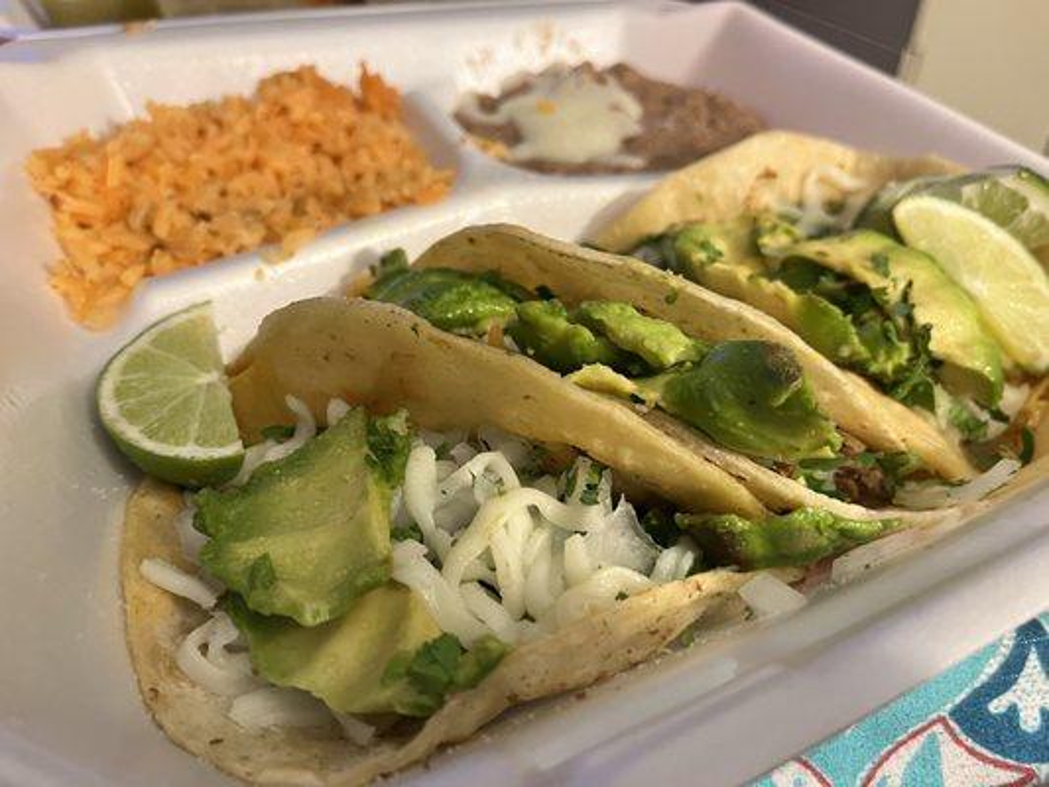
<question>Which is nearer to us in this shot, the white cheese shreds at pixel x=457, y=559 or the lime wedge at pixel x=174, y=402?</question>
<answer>The white cheese shreds</answer>
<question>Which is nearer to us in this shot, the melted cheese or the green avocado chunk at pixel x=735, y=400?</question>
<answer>The green avocado chunk</answer>
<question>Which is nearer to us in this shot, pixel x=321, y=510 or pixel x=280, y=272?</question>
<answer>Pixel x=321, y=510</answer>
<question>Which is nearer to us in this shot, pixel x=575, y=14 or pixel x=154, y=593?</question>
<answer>Pixel x=154, y=593</answer>
